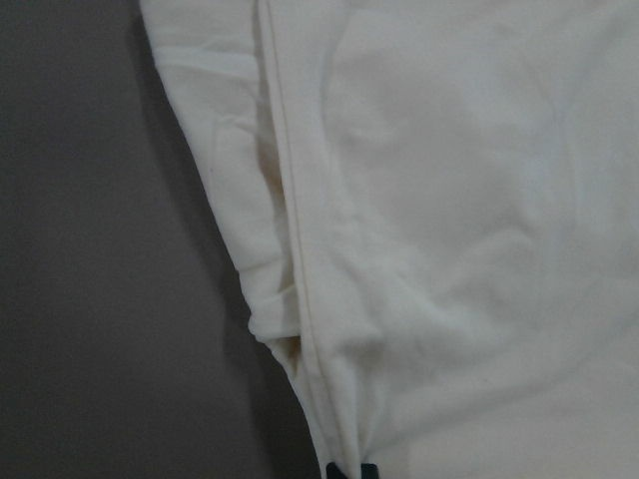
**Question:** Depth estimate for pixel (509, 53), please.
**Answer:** 19.8 cm

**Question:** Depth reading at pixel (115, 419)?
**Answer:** 15.5 cm

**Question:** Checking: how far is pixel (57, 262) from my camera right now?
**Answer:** 15.9 cm

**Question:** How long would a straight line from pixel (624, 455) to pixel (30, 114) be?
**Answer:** 26.0 cm

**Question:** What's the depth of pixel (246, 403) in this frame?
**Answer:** 16.2 cm

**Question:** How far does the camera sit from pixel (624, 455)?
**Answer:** 18.3 cm

